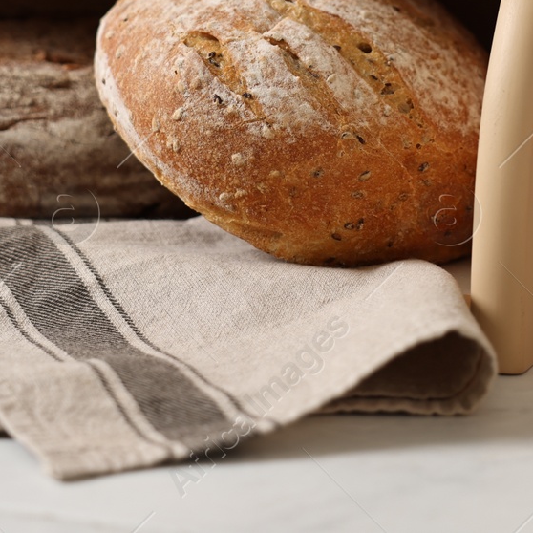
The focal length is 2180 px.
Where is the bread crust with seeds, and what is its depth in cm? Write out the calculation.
Location: (299, 102)
Opposite edges: (106, 13), (473, 185)
Size in the image = √((473 - 106)² + (185 - 13)²) = 405 px
Physical size ≈ 14.3 cm
Depth = focal length · physical size / size in the image = 2180 · 14.3 / 405 = 77.0 cm
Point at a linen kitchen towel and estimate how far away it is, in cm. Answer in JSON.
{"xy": [149, 339], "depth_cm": 73.5}
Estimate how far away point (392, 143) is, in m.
0.764
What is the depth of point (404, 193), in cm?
76.6
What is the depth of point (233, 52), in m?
0.768
